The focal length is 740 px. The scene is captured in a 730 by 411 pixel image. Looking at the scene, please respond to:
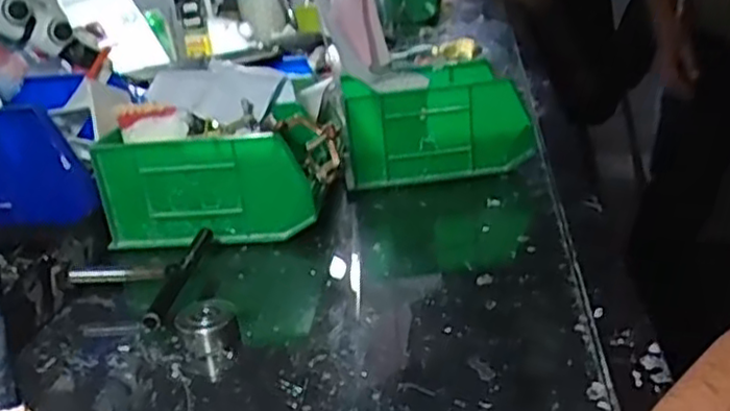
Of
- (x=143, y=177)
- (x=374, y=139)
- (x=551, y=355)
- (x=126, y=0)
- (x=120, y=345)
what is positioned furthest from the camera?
(x=126, y=0)

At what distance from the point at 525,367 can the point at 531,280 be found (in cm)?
9.7

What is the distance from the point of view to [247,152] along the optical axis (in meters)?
0.540

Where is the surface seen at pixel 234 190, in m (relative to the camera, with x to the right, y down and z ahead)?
(-0.098, -0.011, 0.553)

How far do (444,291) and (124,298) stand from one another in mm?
218

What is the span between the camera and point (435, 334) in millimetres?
427

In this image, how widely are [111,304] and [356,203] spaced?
232 mm

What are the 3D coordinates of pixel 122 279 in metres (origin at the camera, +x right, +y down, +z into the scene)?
(-0.162, 0.049, 0.493)

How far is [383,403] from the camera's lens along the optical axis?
37.4 cm

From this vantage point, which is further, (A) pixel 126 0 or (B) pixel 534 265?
(A) pixel 126 0

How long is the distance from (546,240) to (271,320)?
205 millimetres

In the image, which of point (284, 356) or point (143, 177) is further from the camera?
point (143, 177)

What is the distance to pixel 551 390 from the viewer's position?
36.8 centimetres

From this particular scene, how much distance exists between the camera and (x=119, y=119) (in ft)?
1.910

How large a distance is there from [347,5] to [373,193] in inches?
6.33

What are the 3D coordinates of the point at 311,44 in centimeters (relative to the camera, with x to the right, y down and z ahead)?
(-8.3, -24.9, 113.7)

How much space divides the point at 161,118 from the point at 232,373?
0.782ft

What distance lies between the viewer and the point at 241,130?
58.5cm

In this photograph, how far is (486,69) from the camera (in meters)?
0.698

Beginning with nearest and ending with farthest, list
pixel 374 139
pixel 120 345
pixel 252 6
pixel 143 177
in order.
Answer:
pixel 120 345, pixel 143 177, pixel 374 139, pixel 252 6

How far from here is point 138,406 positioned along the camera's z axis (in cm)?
39.1

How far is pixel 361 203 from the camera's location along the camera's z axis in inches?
25.56
